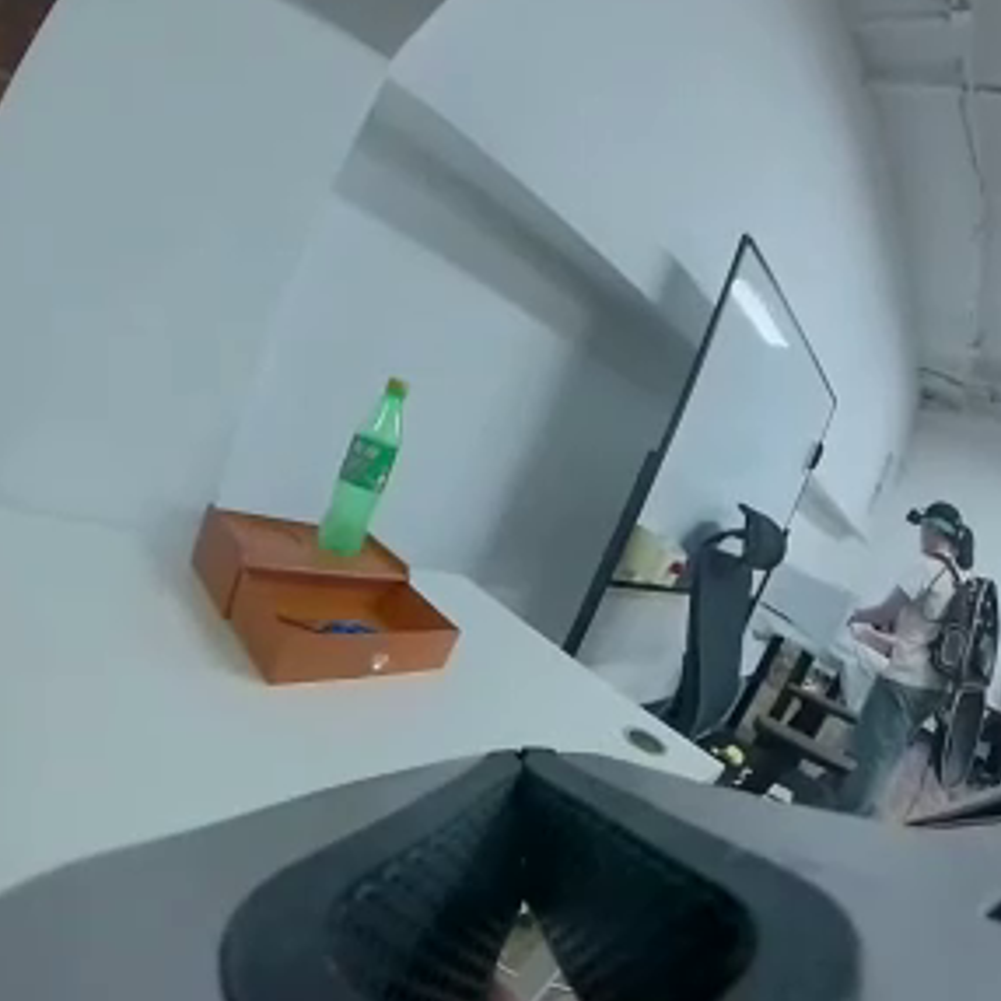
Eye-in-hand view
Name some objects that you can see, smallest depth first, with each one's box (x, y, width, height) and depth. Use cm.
brown box: [192, 508, 266, 174], 54.9 cm
green plastic bottle: [318, 378, 88, 178], 64.2 cm
black office chair: [658, 504, 130, 238], 138.4 cm
whiteboard: [637, 238, 199, 312], 141.5 cm

